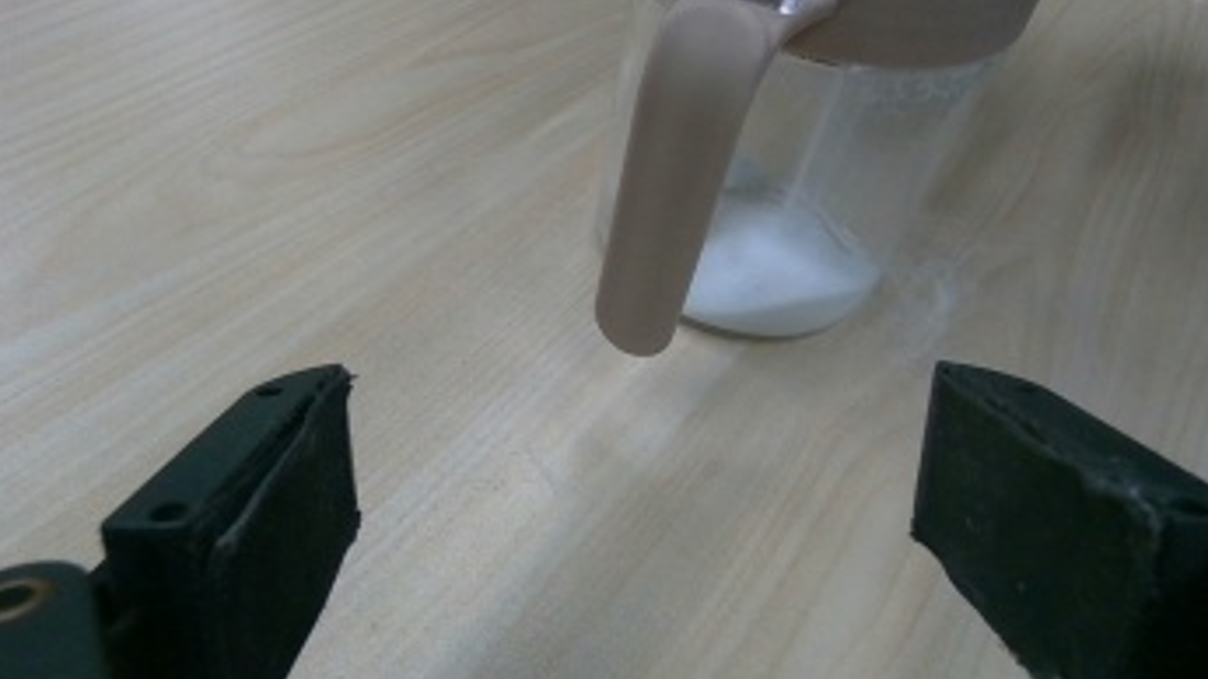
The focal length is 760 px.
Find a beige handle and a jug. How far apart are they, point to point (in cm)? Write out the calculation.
Beige handle: pixel (723, 33), depth ≈ 11.3 cm
Jug: pixel (817, 36), depth ≈ 12.9 cm
Offset across the image ≈ 2.0 cm
Depth offset = 12.9 - 11.3 = 1.6 cm
Distance = √(offset across the image² + depth offset²) = √(2.0² + 1.6²) = 2.6 cm
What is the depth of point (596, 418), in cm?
17.4
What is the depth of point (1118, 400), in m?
0.194
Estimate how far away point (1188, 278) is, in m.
0.230
